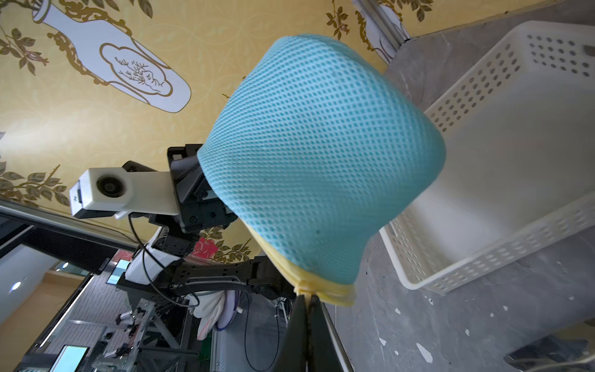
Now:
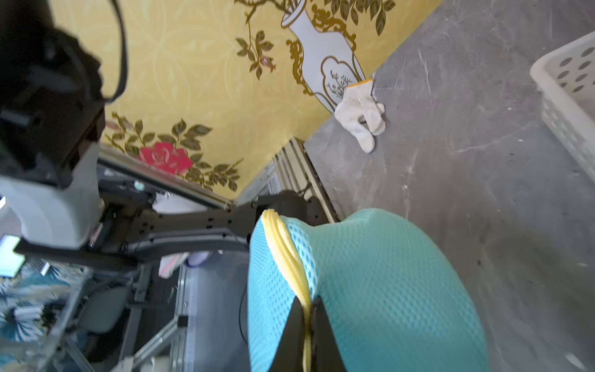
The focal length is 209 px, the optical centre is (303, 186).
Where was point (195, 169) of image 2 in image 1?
[219, 252]
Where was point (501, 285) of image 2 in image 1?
[376, 284]
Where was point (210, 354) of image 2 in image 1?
out of view
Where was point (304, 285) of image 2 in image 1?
moved
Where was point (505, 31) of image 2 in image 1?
hidden
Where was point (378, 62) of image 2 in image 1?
hidden
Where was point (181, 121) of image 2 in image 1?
hidden
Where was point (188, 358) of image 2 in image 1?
out of view
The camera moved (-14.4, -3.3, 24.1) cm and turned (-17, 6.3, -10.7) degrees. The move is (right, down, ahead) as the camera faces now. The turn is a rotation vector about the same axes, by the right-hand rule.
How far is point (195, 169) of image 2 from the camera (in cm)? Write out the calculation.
Match in image 1: (219, 252)
Lens distortion: small
With the camera's turn undone = (219, 252) rotated by (17, -6.3, 10.7) degrees = (189, 171)
Parallax in x = 189 - 195 = -6 px, too small to triangulate
Depth ≈ 58.7 cm
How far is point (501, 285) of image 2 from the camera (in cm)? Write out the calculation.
Match in image 1: (376, 284)
Lens distortion: small, but non-square pixels can throw off triangulation
Depth ≈ 23.1 cm
